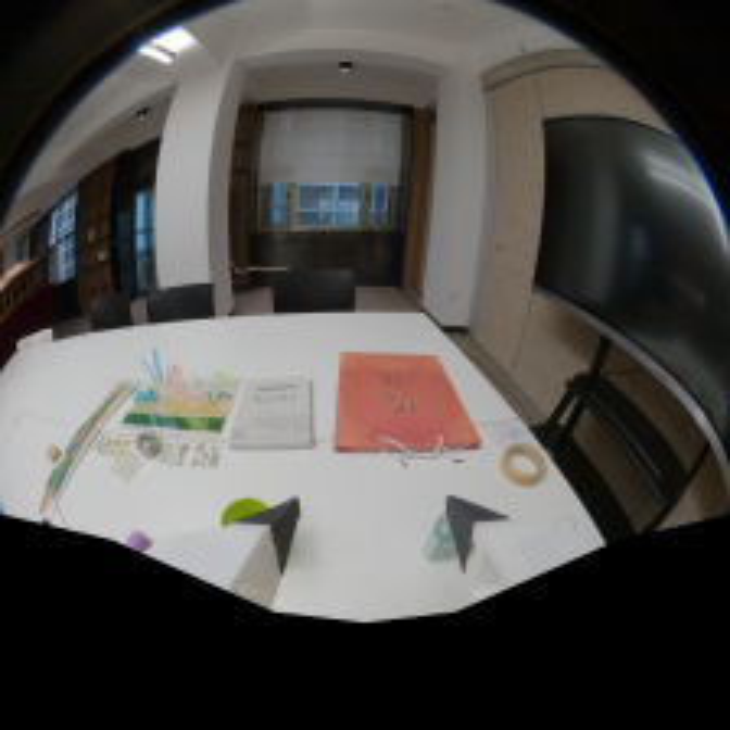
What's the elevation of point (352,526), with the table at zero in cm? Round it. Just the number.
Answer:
0
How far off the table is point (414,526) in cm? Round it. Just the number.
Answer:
0
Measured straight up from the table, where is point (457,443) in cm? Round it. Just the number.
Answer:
2
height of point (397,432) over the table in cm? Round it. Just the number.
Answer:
2
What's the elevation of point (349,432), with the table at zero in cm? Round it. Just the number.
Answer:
2
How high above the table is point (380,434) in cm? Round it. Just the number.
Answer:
2
